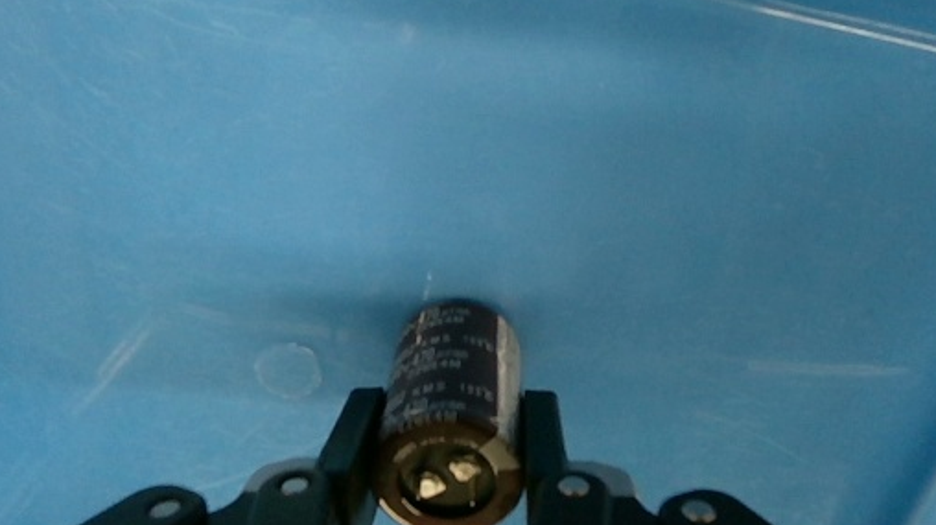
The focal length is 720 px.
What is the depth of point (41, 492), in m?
0.190
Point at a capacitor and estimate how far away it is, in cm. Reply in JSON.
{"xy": [446, 461], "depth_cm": 13.2}
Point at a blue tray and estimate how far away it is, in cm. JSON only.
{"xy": [299, 43], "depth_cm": 14.5}
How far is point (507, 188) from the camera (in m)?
0.158
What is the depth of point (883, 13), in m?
0.141
